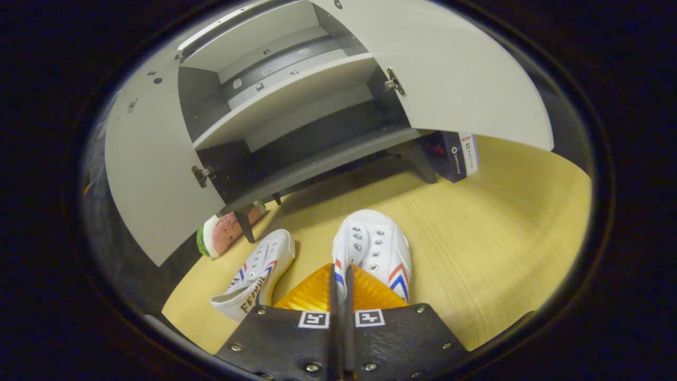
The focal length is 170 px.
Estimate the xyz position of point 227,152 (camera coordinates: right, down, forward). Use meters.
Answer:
(-0.339, -0.143, 0.412)

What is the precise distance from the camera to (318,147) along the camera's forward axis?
53.8 cm

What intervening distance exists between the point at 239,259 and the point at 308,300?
351 mm

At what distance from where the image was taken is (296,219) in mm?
402

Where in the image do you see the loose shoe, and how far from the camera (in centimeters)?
(253, 277), 18.2 centimeters

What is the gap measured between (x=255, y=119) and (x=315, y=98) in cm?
19.2

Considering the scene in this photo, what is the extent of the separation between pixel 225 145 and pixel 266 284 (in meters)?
0.460

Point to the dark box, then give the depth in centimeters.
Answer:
(453,155), 25.2 centimeters

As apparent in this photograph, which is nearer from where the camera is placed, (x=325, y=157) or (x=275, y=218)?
(x=325, y=157)

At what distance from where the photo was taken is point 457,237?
174 millimetres

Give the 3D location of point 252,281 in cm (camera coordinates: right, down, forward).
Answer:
(-11.8, 13.3, 17.6)

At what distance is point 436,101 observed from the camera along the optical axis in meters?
0.154

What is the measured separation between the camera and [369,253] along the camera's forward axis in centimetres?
15.0

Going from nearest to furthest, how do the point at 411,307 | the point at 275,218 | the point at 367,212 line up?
the point at 411,307 < the point at 367,212 < the point at 275,218

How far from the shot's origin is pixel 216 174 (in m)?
0.348

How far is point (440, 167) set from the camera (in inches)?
11.98

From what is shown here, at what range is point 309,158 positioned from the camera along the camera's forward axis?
489mm

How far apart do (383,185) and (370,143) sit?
0.469ft

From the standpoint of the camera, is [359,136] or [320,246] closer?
[320,246]
